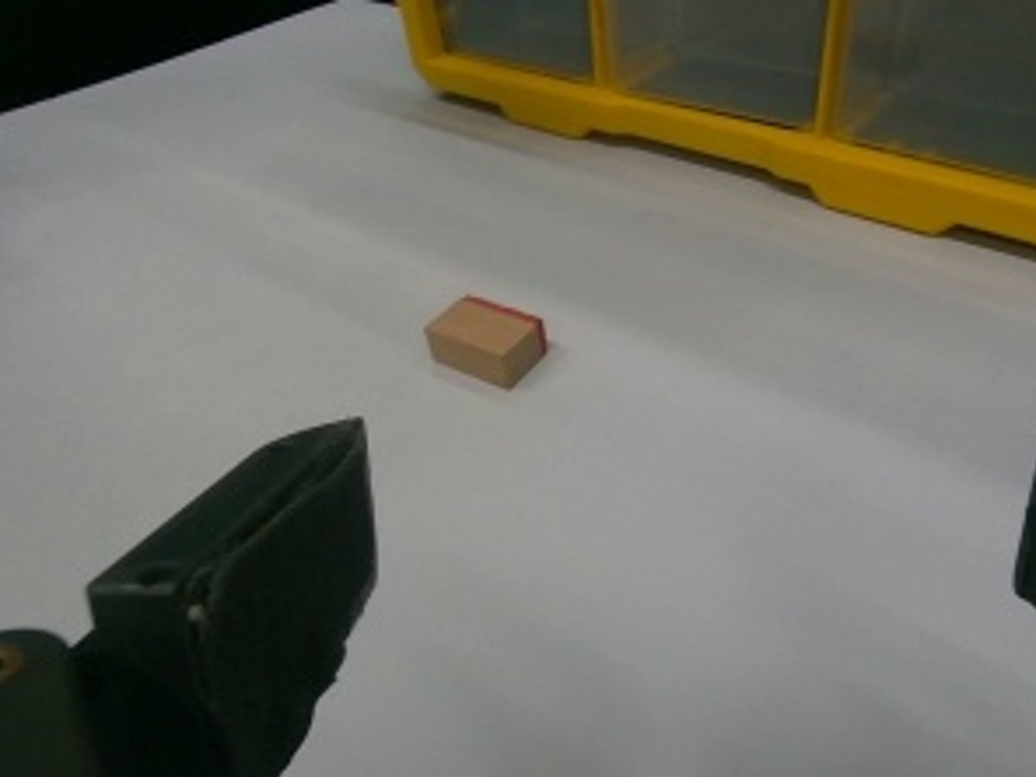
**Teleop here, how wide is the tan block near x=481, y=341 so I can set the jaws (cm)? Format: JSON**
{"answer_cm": 2.7}

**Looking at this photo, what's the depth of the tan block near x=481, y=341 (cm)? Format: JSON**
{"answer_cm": 25.8}

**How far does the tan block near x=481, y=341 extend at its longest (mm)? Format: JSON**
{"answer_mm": 41}

